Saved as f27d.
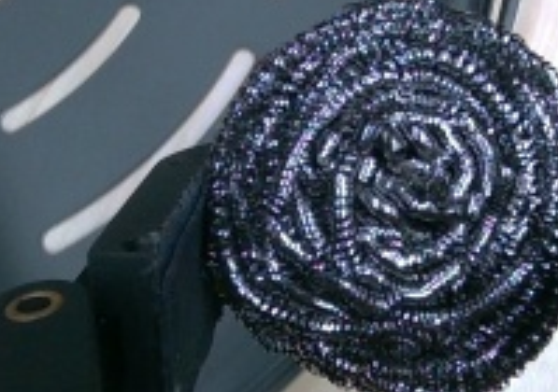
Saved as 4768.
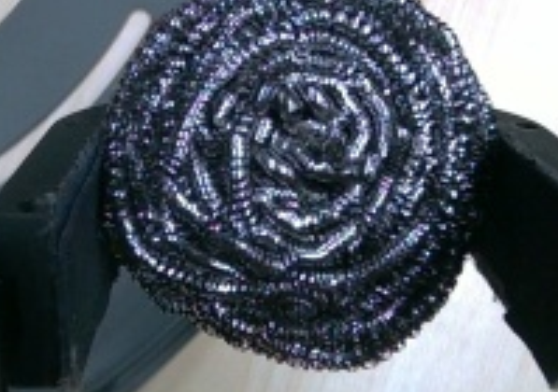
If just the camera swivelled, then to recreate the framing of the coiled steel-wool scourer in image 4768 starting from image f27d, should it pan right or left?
right
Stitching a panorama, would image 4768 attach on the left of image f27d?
no
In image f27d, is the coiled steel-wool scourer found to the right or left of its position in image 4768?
right
